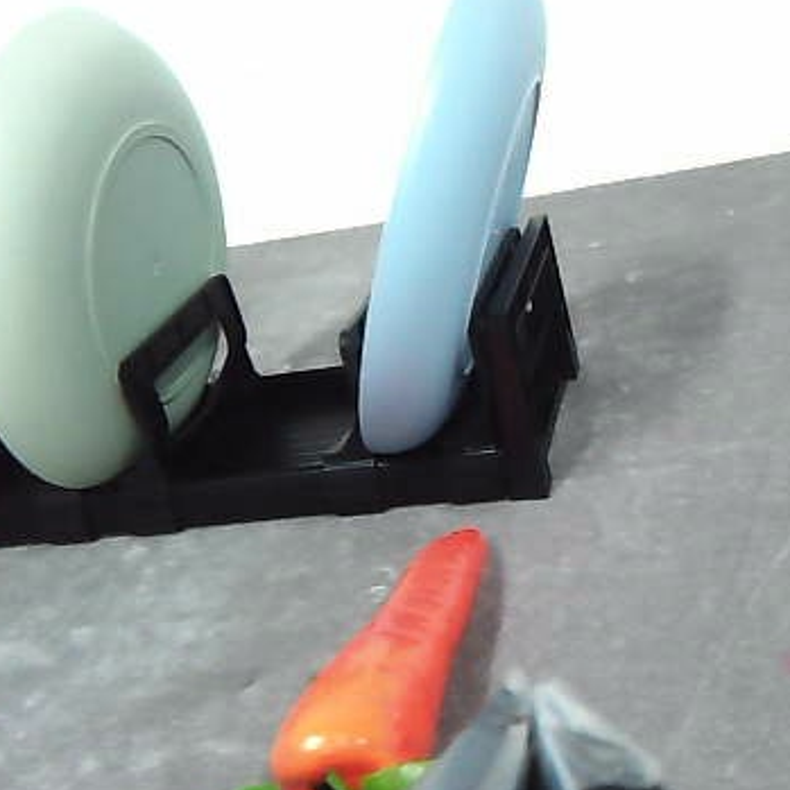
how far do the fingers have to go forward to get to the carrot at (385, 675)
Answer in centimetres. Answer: 13.8 cm
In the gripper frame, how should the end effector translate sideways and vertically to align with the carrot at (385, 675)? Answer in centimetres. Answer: left by 4.2 cm, down by 7.6 cm
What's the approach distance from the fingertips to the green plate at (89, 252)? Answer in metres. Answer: 0.280 m
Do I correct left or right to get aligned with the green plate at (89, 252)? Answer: left
